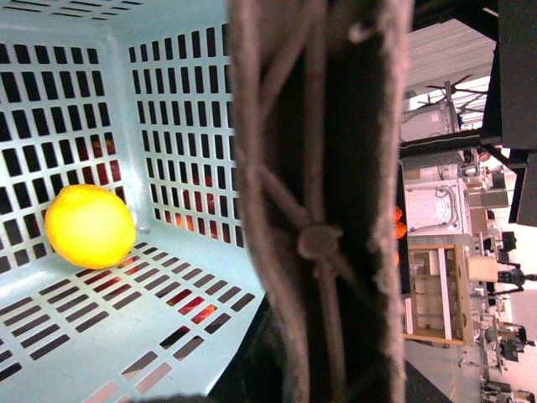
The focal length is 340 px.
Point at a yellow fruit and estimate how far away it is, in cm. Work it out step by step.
Pixel: (88, 222)
Edge pixels: (54, 200), (127, 254)
Span in pixels = √((127 − 54)² + (254 − 200)²) = 91 px
Physical span ≈ 7.3 cm
Depth = focal length × physical span / span in pixels = 340 × 7.3 / 91 = 27.3 cm
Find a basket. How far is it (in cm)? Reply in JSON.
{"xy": [116, 96], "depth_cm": 30.7}
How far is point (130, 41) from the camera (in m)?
0.286
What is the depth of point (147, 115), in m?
0.306
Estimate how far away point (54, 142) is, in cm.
27.7
